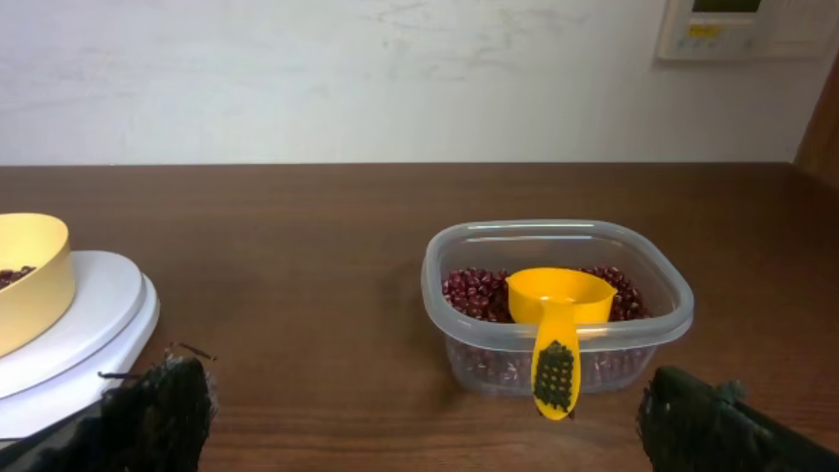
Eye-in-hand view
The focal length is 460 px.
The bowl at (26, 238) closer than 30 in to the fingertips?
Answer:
yep
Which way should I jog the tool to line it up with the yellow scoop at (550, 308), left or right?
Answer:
right
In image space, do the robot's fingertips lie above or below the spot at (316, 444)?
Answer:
above
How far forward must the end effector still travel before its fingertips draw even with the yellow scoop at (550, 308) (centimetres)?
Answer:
about 14.1 cm
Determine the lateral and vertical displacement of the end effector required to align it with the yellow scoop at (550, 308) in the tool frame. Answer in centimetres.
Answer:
right: 6.6 cm, down: 8.2 cm
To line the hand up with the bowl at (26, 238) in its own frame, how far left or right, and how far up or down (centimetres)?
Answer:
left: 28.8 cm, down: 7.6 cm
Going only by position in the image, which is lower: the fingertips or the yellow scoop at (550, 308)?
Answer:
the fingertips
